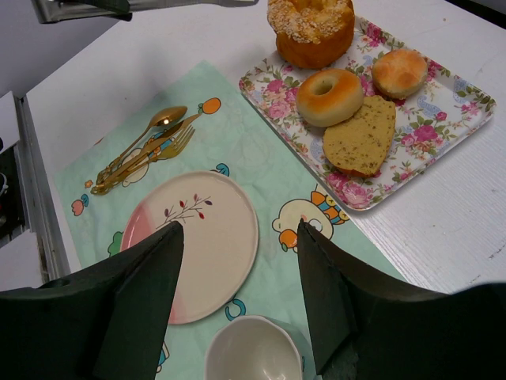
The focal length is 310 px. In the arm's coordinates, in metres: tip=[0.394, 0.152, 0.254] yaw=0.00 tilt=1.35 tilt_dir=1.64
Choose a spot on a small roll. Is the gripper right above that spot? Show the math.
Small roll: at (399, 73)
Spot straight below the gripper: (308, 297)
Offset right in the picture ≈ 0.140 m
Offset up in the picture ≈ 0.255 m
Picture right, in the arm's axes = (cos(yaw), sin(yaw)) = (cos(0.00), sin(0.00)) = (1.000, 0.000)
Picture up, in the arm's axes = (-sin(yaw), cos(yaw)) = (0.000, 1.000)
Move = offset right × picture right + offset up × picture up = 0.140 × (1.000, 0.000) + 0.255 × (0.000, 1.000) = (0.140, 0.255) m
Goal = tip + move = (0.394, 0.152) + (0.140, 0.255) = (0.534, 0.407) m
Length of the move = √(0.140² + 0.255²) = 0.291 m
Lined up (within 0.02 m)? 0.291 ≥ 0.02, so no
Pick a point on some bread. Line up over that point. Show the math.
Bread: at (357, 144)
Spot straight below the gripper: (308, 297)
Offset right in the picture ≈ 0.077 m
Offset up in the picture ≈ 0.171 m
Picture right, in the arm's axes = (cos(yaw), sin(yaw)) = (cos(0.00), sin(0.00)) = (1.000, 0.000)
Picture up, in the arm's axes = (-sin(yaw), cos(yaw)) = (0.000, 1.000)
Move = offset right × picture right + offset up × picture up = 0.077 × (1.000, 0.000) + 0.171 × (0.000, 1.000) = (0.077, 0.171) m
Goal = tip + move = (0.394, 0.152) + (0.077, 0.171) = (0.471, 0.323) m
Length of the move = √(0.077² + 0.171²) = 0.188 m
Lined up before moving (within 0.02 m)? 0.188 ≥ 0.02, so no
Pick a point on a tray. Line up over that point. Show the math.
Tray: at (443, 114)
Spot straight below the gripper: (308, 297)
Offset right in the picture ≈ 0.186 m
Offset up in the picture ≈ 0.209 m
Picture right, in the arm's axes = (cos(yaw), sin(yaw)) = (cos(0.00), sin(0.00)) = (1.000, 0.000)
Picture up, in the arm's axes = (-sin(yaw), cos(yaw)) = (0.000, 1.000)
Move = offset right × picture right + offset up × picture up = 0.186 × (1.000, 0.000) + 0.209 × (0.000, 1.000) = (0.186, 0.209) m
Goal = tip + move = (0.394, 0.152) + (0.186, 0.209) = (0.580, 0.361) m
Length of the move = √(0.186² + 0.209²) = 0.280 m
Lined up before moving (within 0.02 m)? 0.280 ≥ 0.02, so no
